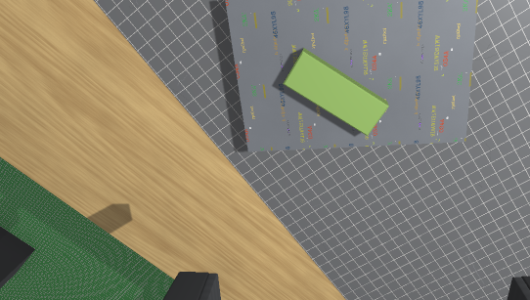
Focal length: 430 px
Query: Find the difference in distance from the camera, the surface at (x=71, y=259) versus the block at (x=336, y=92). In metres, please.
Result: 1.293
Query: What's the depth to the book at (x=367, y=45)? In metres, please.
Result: 0.324
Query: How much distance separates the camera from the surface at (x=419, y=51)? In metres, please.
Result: 0.319
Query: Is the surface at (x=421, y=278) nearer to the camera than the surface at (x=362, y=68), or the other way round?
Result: surface at (x=362, y=68)
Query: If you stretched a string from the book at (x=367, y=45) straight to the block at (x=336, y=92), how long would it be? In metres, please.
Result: 0.042
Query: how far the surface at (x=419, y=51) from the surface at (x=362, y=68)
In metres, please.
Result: 0.044
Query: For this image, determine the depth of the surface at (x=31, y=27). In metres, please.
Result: 0.387
